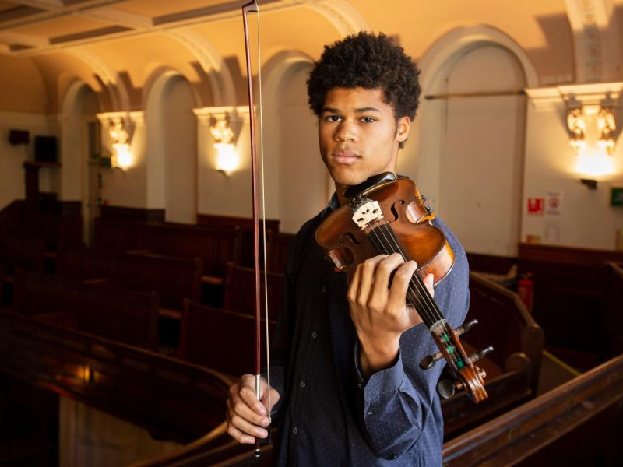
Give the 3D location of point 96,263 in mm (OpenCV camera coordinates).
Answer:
(-2419, 337, 7353)

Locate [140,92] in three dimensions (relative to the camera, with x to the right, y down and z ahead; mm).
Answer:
(-2908, -2405, 11126)

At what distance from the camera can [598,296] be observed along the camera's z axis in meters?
6.58

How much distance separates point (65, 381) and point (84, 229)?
8.73 m

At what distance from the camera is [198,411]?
144 inches

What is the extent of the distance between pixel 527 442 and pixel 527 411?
0.12 metres

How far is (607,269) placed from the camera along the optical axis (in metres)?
6.01

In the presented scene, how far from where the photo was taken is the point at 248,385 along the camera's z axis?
3.64ft

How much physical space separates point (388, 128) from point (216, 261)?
7.40 metres

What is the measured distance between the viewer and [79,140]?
12922 mm

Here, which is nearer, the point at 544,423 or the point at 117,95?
the point at 544,423

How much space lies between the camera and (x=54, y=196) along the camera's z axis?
12824mm

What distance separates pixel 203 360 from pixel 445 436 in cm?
206

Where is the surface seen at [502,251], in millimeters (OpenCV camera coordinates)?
(2187, 209, 7447)

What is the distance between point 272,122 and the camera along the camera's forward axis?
9693mm

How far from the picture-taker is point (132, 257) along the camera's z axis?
6.93 meters

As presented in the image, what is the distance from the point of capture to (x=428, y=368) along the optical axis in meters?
0.98

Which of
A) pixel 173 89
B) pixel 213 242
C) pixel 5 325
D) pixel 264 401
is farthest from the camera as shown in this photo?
pixel 173 89

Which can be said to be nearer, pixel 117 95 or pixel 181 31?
pixel 181 31

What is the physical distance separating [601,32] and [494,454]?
497 centimetres

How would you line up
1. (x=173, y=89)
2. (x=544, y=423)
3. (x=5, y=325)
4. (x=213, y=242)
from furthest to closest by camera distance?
(x=173, y=89)
(x=213, y=242)
(x=5, y=325)
(x=544, y=423)

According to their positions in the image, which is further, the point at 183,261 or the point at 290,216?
the point at 290,216

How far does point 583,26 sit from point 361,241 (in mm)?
5877
